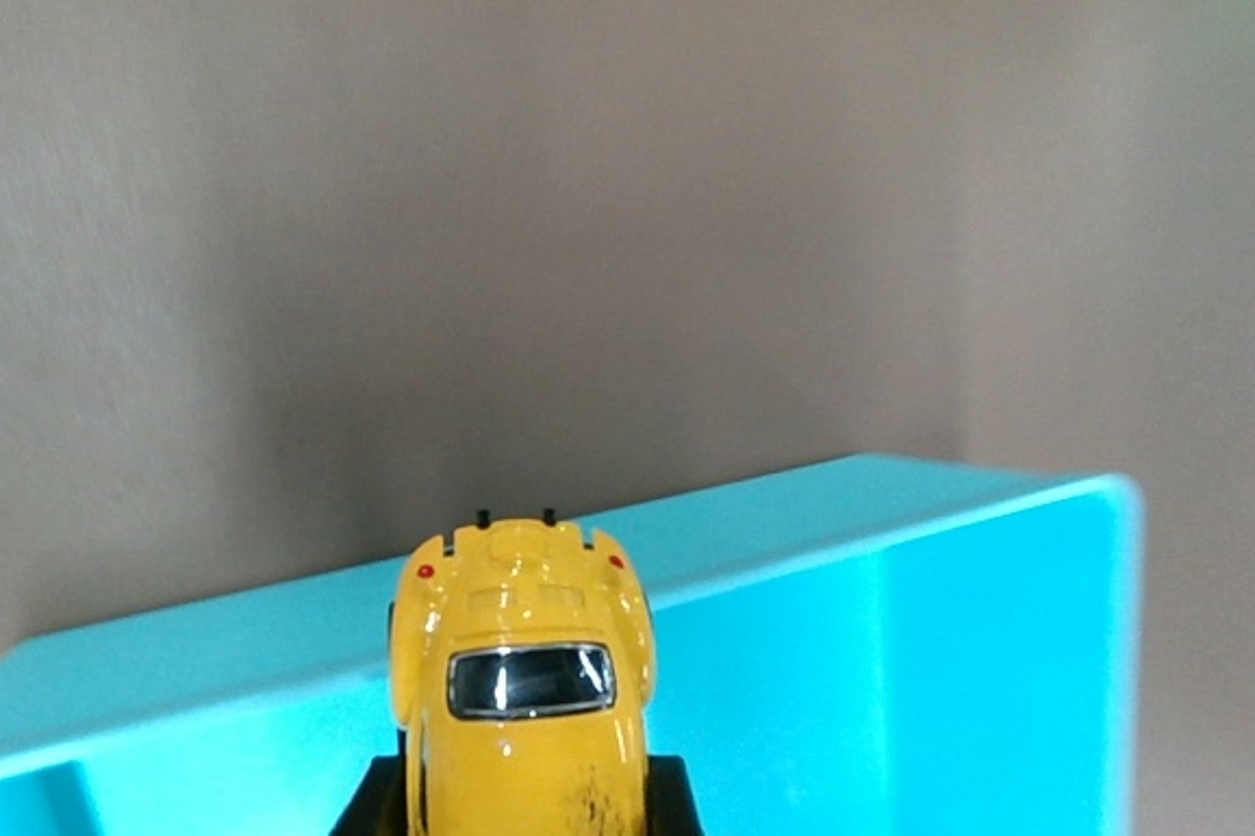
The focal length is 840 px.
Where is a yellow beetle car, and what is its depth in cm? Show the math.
Location: (520, 615)
Endpoints: (407, 756), (646, 753)
Span in pixels = √((646 − 407)² + (756 − 753)²) = 239 px
Real span ≈ 4.0 cm
Depth = focal length × real span ÷ span in pixels = 840 × 4.0 ÷ 239 = 14.1 cm
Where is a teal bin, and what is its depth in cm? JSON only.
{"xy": [897, 637], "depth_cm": 33.7}
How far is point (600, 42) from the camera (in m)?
0.261
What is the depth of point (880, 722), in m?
0.353
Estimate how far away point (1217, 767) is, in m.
0.439
